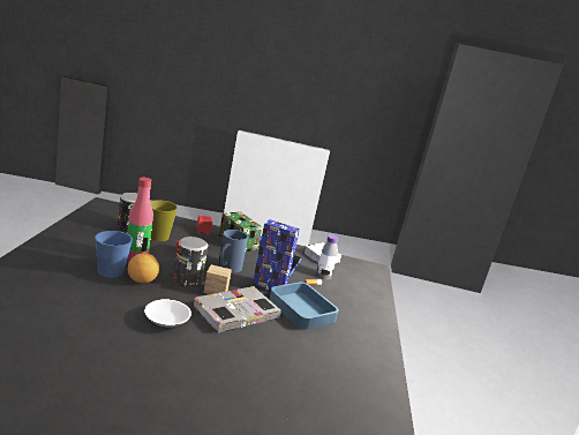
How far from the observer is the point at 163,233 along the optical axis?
1527 mm

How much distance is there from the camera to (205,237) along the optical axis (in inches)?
64.19

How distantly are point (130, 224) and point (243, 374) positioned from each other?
517mm

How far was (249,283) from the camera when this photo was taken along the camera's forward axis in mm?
1413

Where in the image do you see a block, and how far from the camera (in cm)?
(217,279), 130.1 cm

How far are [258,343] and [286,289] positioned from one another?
0.240 meters

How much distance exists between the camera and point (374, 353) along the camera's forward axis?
1.223 m

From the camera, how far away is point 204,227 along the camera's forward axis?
1648 millimetres

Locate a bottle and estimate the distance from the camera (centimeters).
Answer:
[141, 220], 133.1 centimeters

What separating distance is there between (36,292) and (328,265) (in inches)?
29.89

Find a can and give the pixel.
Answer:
[190, 261]

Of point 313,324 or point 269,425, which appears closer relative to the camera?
point 269,425

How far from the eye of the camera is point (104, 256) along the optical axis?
1263 millimetres

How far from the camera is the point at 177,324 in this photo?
1.134 metres

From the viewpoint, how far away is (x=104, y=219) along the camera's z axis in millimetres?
1597

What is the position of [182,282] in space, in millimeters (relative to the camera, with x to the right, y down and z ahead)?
(-269, 163, 1319)

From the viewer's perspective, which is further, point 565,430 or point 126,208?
point 565,430

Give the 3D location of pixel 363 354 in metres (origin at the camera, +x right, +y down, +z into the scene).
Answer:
(0.169, 0.313, 1.210)

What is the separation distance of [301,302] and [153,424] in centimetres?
55.7

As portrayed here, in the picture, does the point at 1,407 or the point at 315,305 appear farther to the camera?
the point at 315,305
